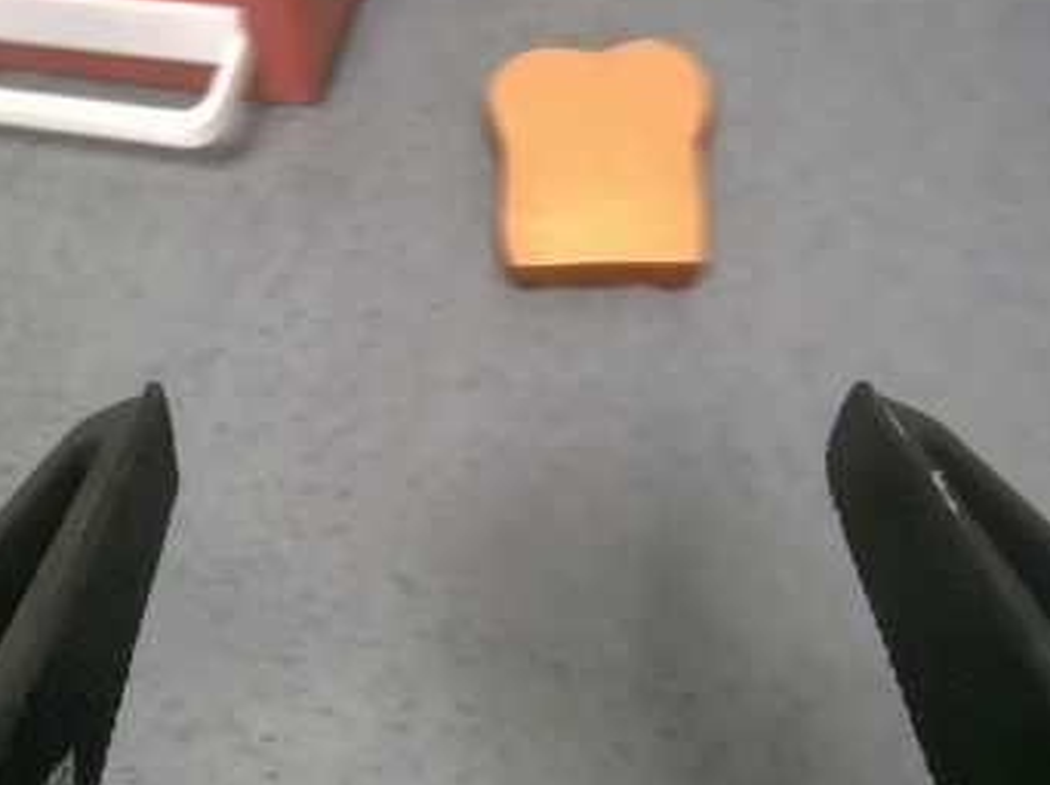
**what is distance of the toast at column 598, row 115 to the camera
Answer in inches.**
In camera coordinates, the toast at column 598, row 115 has a depth of 16.7 in.

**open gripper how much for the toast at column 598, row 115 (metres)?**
A grasp on the toast at column 598, row 115 requires a jaw opening of about 0.082 m.

